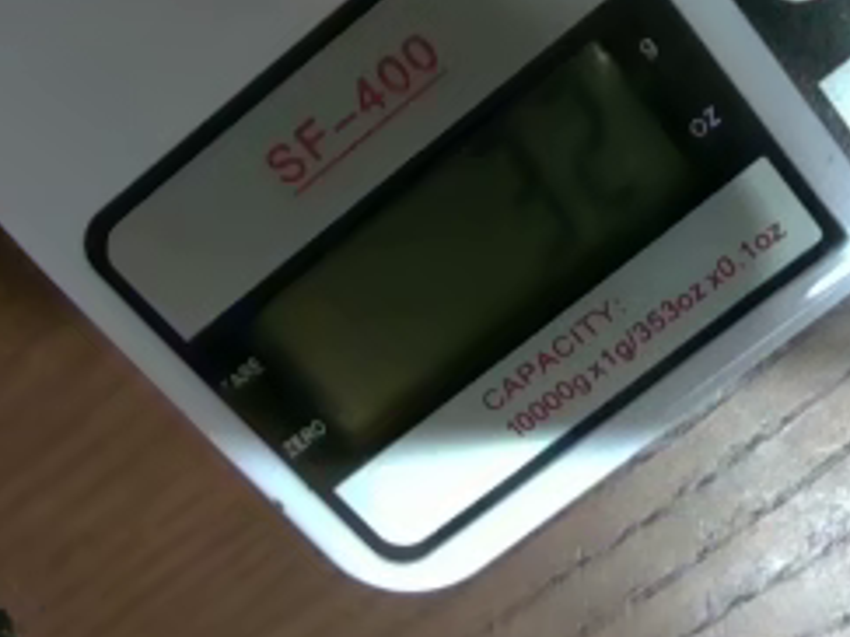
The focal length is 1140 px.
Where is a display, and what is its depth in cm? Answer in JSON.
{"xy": [561, 183], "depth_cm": 12.8}
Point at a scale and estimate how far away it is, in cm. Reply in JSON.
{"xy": [466, 82], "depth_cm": 12.4}
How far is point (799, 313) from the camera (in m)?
0.134
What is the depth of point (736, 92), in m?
0.127
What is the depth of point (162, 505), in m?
0.156
